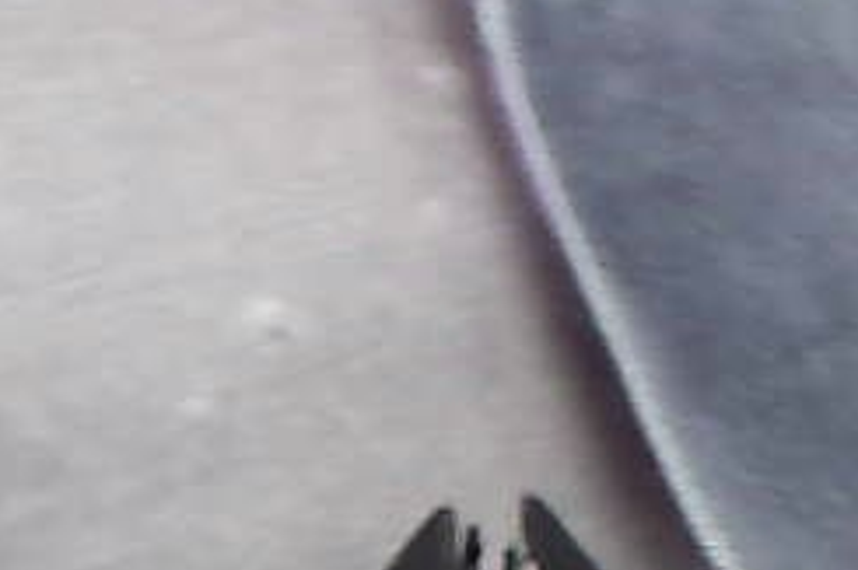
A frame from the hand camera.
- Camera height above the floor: 28.6cm
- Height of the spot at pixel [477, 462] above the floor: 0.0cm
